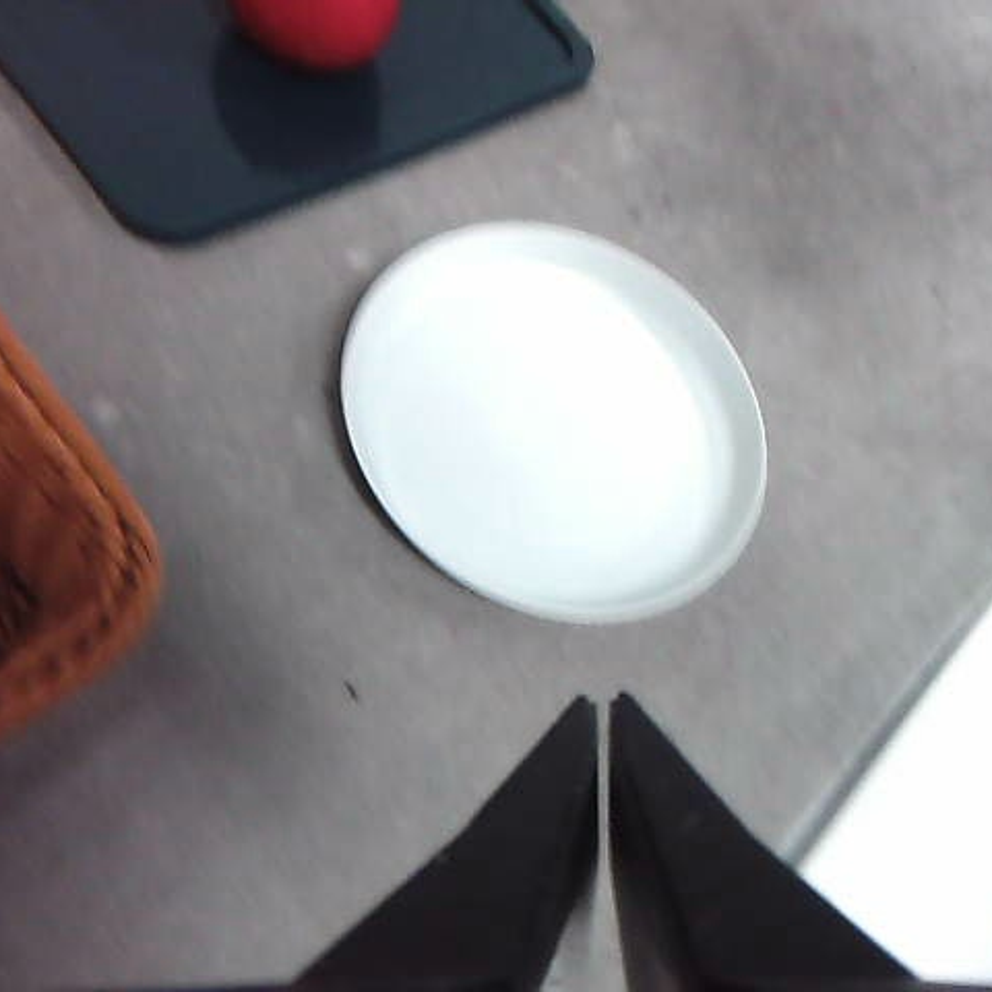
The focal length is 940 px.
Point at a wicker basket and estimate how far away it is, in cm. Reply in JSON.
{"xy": [44, 567], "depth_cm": 29.6}
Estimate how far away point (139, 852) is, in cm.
29.5
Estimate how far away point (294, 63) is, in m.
0.438
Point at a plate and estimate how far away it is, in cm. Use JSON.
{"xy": [554, 422], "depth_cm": 41.3}
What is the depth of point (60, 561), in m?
0.287
